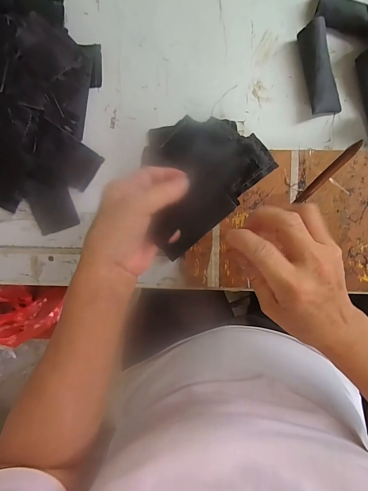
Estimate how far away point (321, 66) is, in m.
0.324
